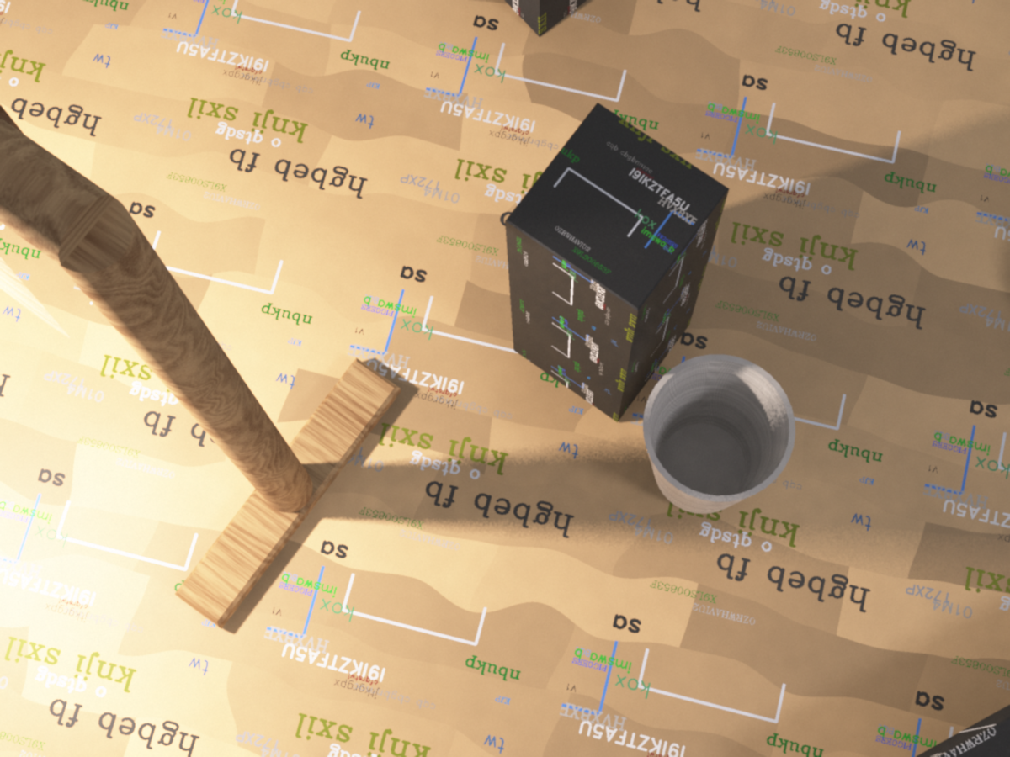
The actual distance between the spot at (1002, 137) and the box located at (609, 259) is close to 34.0 centimetres.
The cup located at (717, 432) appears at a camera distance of 86.2 centimetres.
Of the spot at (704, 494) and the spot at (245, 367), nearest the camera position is the spot at (704, 494).
